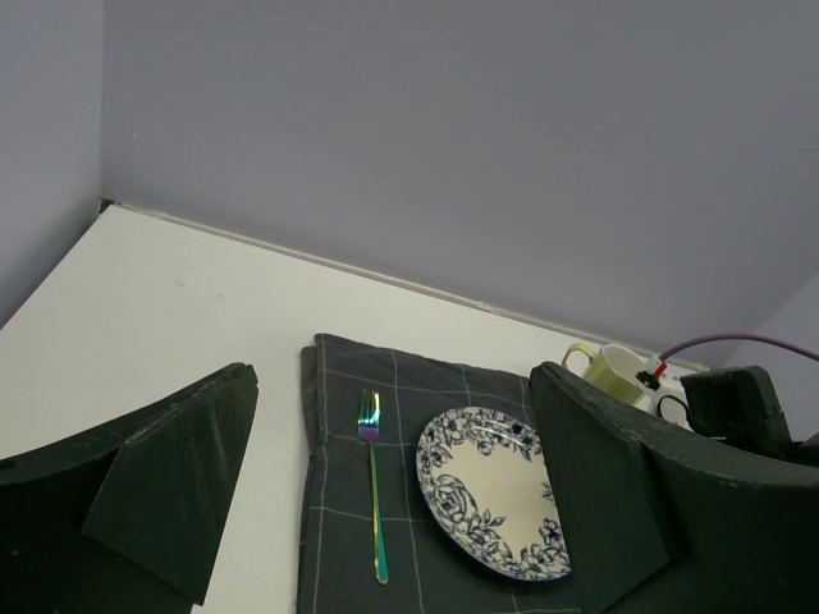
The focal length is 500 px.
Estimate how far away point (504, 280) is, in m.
0.87
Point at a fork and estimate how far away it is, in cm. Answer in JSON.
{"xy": [371, 408], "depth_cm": 58.1}
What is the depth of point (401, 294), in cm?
81.0
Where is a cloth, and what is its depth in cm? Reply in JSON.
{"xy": [437, 578], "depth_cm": 46.1}
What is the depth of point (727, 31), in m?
0.65
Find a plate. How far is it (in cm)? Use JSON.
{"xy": [481, 466], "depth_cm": 58.0}
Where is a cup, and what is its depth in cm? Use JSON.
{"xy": [612, 367], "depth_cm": 68.4}
